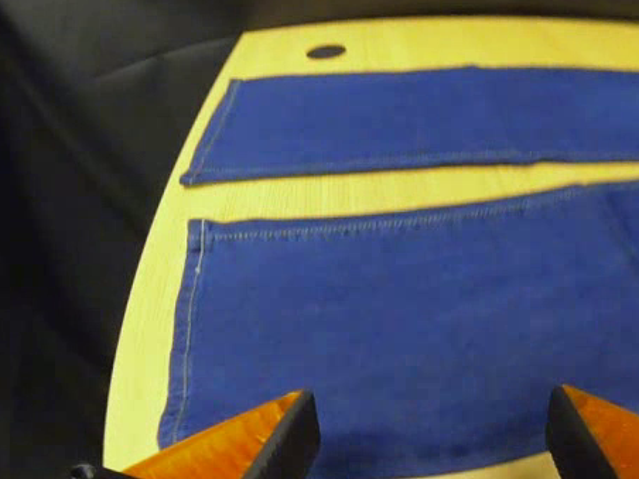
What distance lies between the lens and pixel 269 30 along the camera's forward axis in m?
0.633

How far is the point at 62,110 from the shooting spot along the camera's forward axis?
70.4 cm

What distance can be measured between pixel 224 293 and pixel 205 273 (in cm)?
2.4

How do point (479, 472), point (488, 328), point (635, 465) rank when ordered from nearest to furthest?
point (635, 465)
point (479, 472)
point (488, 328)

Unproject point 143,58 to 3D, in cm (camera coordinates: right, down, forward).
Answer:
(-31.4, -32.6, 66.5)

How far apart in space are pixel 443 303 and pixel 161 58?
664 mm

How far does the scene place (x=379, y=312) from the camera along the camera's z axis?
241 millimetres

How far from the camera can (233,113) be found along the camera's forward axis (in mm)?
428

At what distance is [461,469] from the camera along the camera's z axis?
172mm

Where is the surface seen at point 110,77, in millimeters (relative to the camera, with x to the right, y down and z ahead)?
(-378, -299, 678)

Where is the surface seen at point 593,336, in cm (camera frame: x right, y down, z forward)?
(14.0, 6.2, 20.2)

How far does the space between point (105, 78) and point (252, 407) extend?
2.306ft

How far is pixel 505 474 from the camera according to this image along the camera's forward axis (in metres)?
0.165

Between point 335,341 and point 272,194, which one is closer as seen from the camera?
point 335,341

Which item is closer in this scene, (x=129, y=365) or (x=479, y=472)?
(x=479, y=472)

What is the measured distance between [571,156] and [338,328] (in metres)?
0.241

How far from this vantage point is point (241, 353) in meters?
0.236

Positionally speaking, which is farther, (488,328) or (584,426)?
(488,328)

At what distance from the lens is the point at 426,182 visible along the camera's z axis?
1.040 feet

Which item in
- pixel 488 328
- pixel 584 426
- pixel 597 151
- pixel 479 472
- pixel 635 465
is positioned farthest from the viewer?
pixel 597 151

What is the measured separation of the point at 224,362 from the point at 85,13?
691 millimetres

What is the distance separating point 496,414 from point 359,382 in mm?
69

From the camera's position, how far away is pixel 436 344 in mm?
221
